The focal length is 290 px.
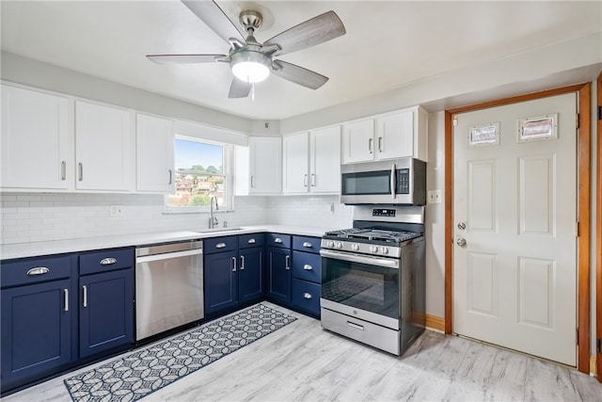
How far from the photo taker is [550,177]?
2.33m

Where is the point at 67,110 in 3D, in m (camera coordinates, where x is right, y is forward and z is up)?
(-1.98, 2.43, 0.76)

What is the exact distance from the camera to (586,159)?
218 centimetres

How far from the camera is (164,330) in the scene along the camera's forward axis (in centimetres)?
268

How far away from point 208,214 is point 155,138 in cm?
116

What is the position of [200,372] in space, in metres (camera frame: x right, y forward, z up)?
(-0.76, 2.17, -1.29)

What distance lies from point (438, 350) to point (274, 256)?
76.6 inches

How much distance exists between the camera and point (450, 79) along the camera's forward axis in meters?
2.51

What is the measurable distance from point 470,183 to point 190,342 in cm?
299

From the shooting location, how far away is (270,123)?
4.04 m

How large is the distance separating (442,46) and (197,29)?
1741 mm

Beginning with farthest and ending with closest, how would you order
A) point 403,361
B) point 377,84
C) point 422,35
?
point 377,84
point 403,361
point 422,35

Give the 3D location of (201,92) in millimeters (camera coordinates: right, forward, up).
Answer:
(-1046, 3025, 1141)

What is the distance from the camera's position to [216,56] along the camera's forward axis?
1.76m

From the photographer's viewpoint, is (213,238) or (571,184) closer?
(571,184)

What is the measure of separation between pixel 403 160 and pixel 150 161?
8.33 feet

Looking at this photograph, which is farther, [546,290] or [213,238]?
[213,238]

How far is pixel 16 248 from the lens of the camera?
2.17 m

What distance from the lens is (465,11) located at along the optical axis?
5.69 feet

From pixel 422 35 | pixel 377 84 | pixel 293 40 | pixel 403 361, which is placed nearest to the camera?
pixel 293 40

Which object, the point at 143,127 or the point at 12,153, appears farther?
the point at 143,127

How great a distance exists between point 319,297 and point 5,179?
2.85 meters

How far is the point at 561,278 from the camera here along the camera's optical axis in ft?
7.49
